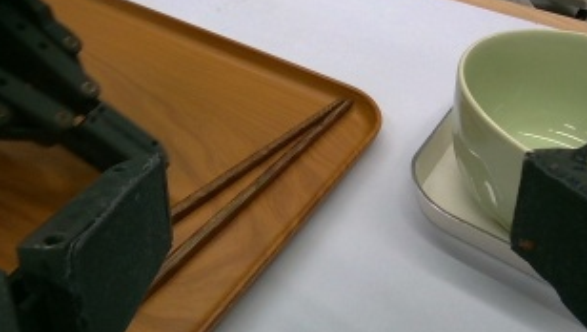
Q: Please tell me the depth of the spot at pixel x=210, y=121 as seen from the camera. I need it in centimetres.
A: Approximately 25 cm.
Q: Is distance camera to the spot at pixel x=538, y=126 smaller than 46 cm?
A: yes
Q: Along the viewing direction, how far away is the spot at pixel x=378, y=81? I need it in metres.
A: Depth: 0.29 m.
